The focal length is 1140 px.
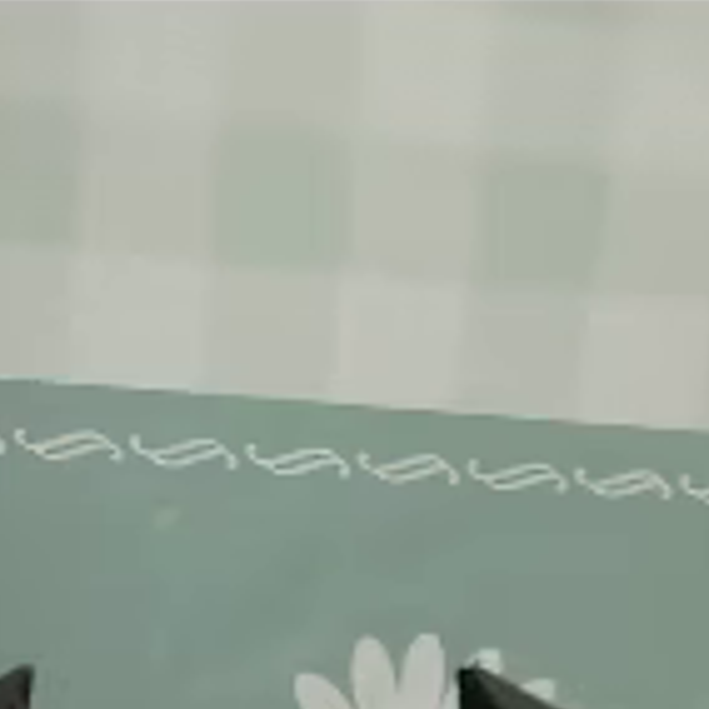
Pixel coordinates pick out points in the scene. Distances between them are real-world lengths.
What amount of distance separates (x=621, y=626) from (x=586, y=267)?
118 mm

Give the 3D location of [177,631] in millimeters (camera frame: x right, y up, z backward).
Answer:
(-55, -87, -352)

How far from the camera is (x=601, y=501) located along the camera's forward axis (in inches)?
14.89

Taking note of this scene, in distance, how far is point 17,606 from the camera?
0.34 metres

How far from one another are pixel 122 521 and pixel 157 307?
67 mm

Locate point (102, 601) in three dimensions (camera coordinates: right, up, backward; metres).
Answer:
(-0.078, -0.077, -0.347)

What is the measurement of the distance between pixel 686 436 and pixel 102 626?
0.20m

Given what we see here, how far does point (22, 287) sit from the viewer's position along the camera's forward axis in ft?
1.11

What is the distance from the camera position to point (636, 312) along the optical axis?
378 mm

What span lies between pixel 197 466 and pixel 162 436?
0.047 feet

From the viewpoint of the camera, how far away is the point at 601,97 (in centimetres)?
37.2

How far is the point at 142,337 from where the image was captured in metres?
0.35

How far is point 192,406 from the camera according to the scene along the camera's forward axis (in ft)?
1.15

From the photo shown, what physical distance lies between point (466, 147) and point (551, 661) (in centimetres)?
16.7

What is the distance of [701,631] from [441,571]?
92 mm

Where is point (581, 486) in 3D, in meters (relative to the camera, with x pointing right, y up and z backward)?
(0.073, -0.043, -0.377)

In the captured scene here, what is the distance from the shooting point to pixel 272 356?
0.35 m

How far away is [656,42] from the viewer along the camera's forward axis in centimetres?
37.5
